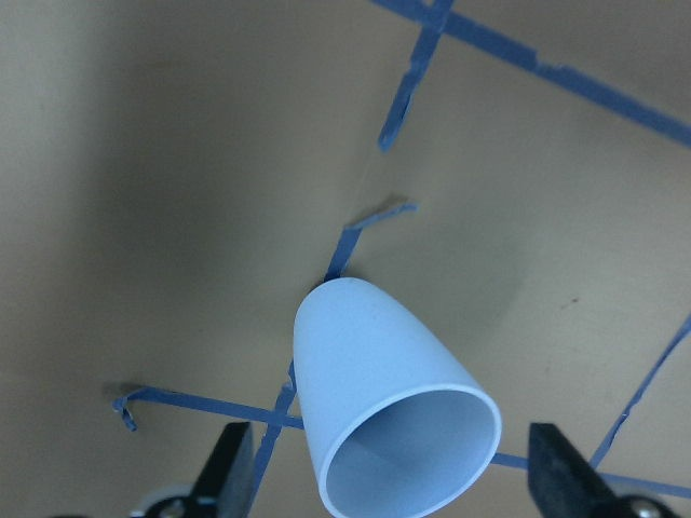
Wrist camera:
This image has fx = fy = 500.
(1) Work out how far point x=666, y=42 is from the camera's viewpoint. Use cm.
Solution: About 25.4 centimetres from the camera.
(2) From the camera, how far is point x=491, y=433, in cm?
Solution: Around 19.4 centimetres.
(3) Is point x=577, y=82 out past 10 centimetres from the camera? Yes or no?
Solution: Yes.
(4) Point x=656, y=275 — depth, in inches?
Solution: Maybe 12.4 inches.
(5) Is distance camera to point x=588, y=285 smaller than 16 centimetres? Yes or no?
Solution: No.
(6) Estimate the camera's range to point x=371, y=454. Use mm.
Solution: Its depth is about 233 millimetres.
